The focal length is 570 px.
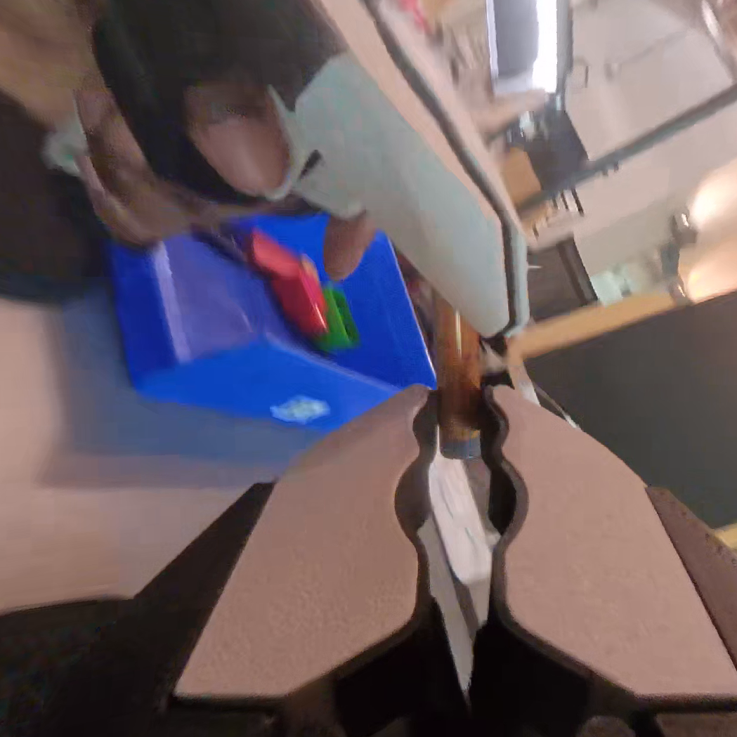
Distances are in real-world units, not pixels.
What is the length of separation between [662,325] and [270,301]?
0.49 metres

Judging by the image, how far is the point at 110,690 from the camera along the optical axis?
0.07 m

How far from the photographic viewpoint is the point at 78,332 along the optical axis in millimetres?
361

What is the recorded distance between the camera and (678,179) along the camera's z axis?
4.68 m

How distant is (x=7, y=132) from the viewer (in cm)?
36.2

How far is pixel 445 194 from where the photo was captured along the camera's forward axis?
10.9 cm

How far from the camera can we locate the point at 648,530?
0.256ft

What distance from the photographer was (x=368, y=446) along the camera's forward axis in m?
0.10

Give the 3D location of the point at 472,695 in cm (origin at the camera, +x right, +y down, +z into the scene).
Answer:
(9.6, 29.4, 46.4)

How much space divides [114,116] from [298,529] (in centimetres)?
12.1

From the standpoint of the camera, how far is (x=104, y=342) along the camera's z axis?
37.5cm

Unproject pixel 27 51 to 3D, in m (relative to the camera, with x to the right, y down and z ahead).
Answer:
(-0.079, -0.074, 0.163)
